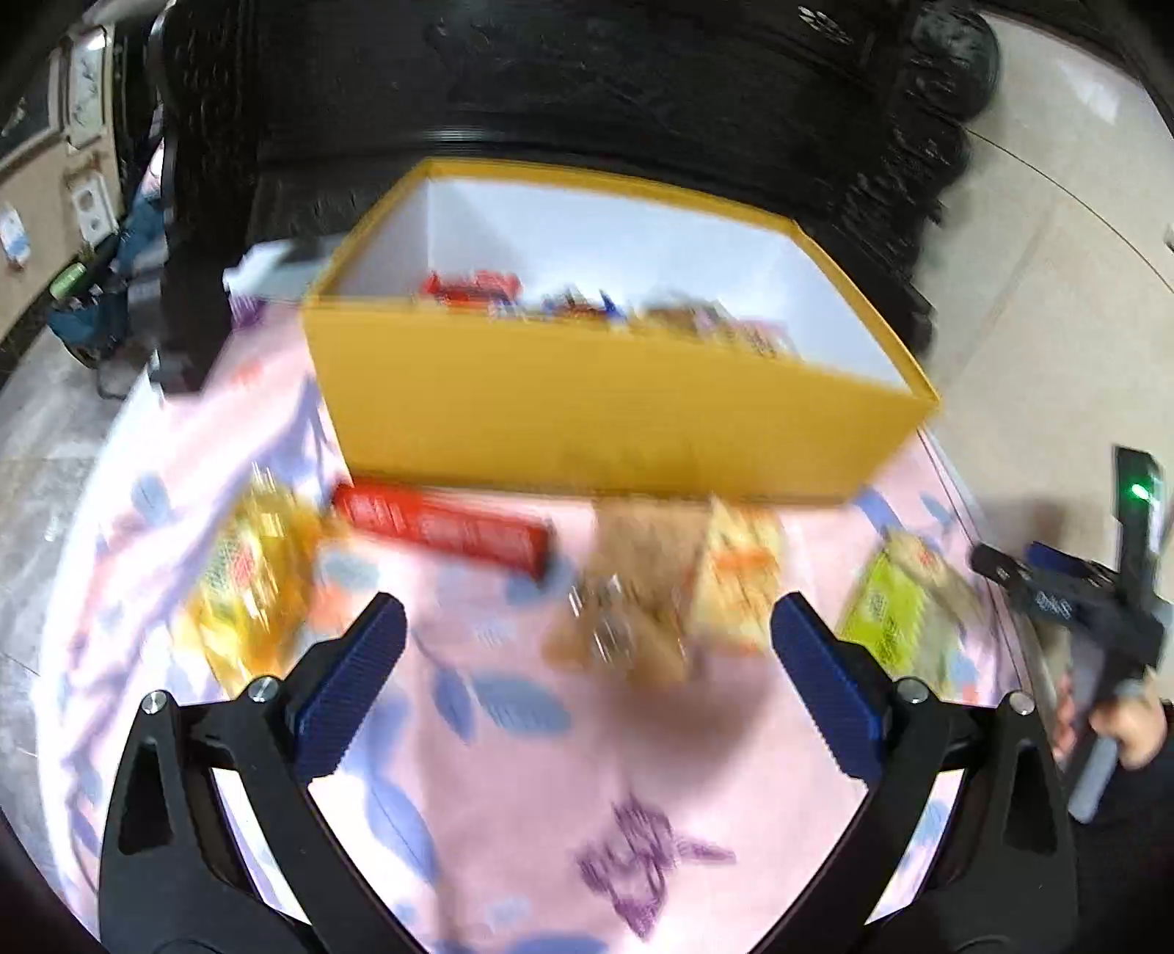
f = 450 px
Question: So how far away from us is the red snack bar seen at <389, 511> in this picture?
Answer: That's 0.212 metres.

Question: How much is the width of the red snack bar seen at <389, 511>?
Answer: Something like 0.025 metres.

